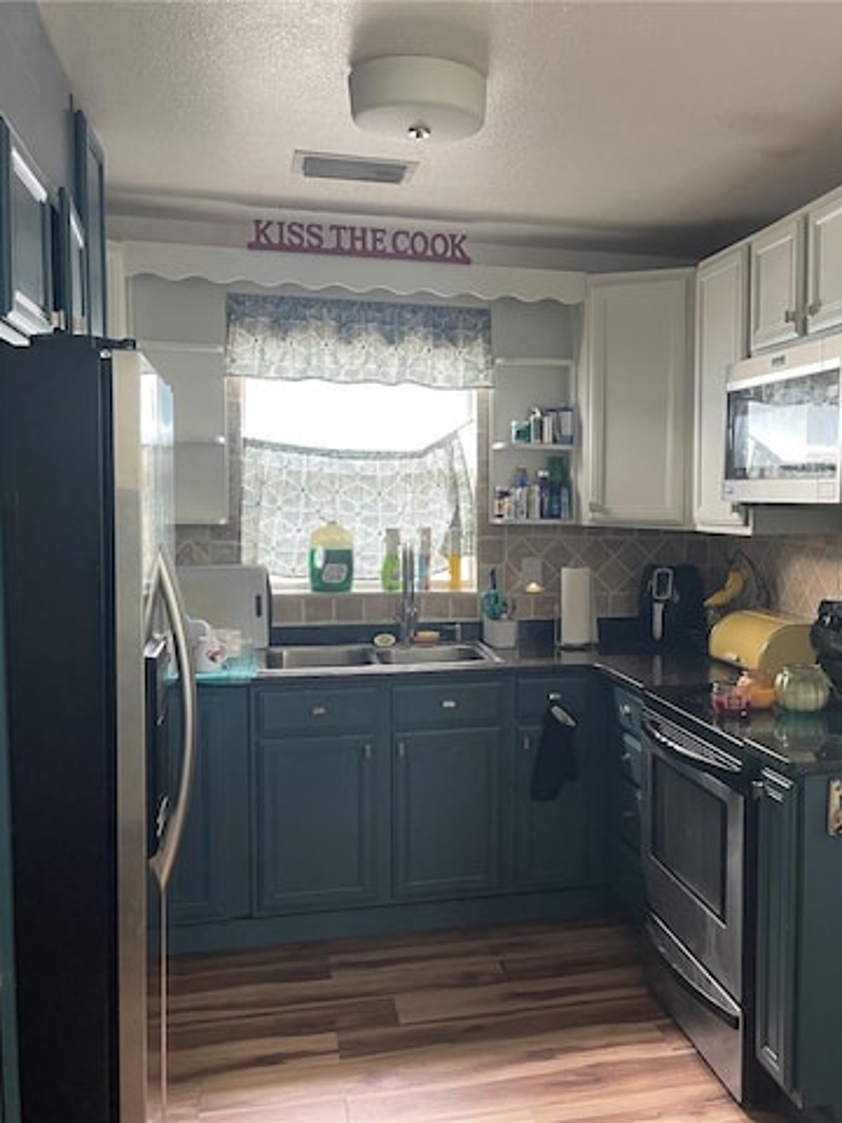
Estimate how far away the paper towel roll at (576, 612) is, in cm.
416.0
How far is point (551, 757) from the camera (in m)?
3.768
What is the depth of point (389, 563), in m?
4.254
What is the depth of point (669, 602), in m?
4.332
